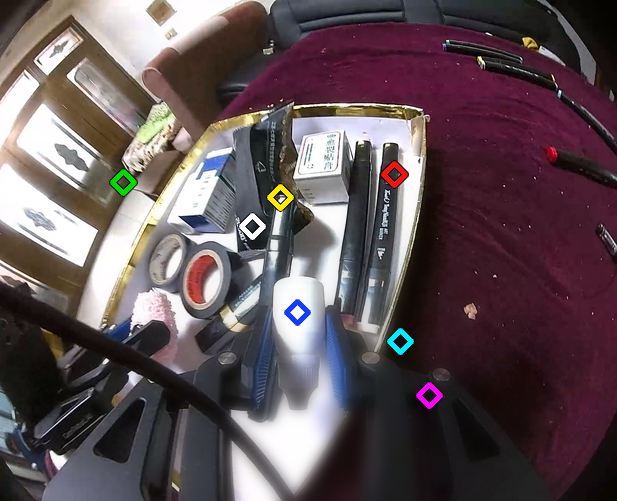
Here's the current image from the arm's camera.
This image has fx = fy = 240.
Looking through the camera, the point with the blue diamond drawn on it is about 104 millimetres away.
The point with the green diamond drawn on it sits 2193 millimetres from the camera.
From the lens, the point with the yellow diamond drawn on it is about 147 millimetres away.
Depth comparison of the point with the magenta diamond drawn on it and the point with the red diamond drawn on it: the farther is the point with the red diamond drawn on it.
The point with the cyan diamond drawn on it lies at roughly 123 millimetres from the camera.
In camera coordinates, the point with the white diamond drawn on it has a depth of 167 millimetres.
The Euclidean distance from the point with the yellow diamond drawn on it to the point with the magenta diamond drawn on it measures 132 millimetres.
